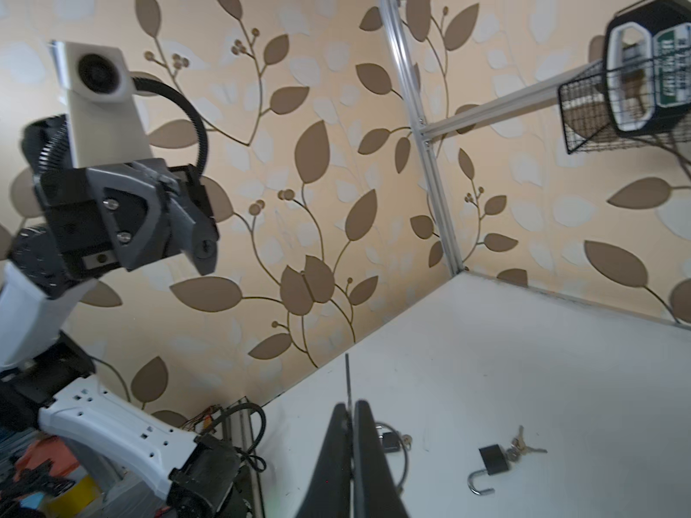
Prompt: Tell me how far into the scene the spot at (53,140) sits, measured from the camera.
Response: 24 cm.

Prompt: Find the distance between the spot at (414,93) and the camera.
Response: 81 cm.

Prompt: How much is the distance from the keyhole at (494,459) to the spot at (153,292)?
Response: 70 cm.

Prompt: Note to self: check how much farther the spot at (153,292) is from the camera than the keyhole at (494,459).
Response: 26 cm.

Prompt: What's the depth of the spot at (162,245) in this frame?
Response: 20 cm.

